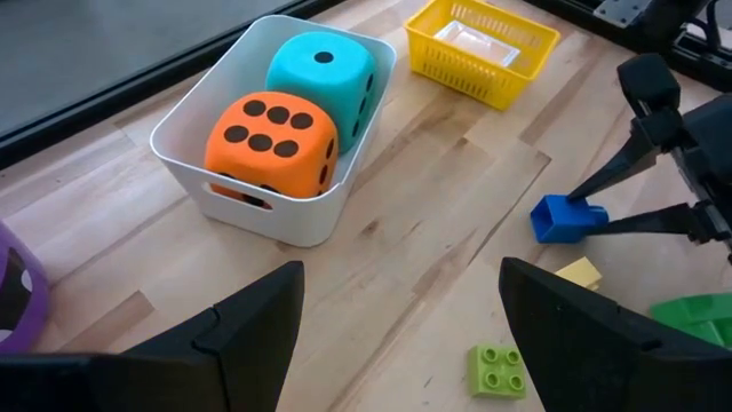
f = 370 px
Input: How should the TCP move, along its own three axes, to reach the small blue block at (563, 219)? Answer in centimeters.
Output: Go 15.2 cm to the right, 5.7 cm down and 19.1 cm forward.
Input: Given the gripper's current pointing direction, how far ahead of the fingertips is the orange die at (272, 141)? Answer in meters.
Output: Approximately 0.165 m.
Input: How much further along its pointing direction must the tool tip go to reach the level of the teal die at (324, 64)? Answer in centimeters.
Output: Approx. 23.6 cm.
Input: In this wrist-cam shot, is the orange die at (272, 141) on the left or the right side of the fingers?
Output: Left, no doubt.
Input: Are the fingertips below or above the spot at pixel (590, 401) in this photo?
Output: The fingertips appear above the spot at pixel (590, 401) in the photo.
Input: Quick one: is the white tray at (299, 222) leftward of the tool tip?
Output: Yes.
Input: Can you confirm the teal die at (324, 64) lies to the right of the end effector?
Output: No.
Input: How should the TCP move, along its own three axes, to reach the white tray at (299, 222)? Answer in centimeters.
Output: Measured from the fingertips in the gripper's frame, the white tray at (299, 222) lies 6.2 cm to the left, 4.6 cm down and 15.5 cm forward.
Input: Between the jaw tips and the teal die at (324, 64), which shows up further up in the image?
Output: In the image, the teal die at (324, 64) appears further up.
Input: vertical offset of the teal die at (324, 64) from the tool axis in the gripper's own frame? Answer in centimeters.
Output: The gripper's vertical error to the teal die at (324, 64), expressed in its own frame, is 6.4 cm up.
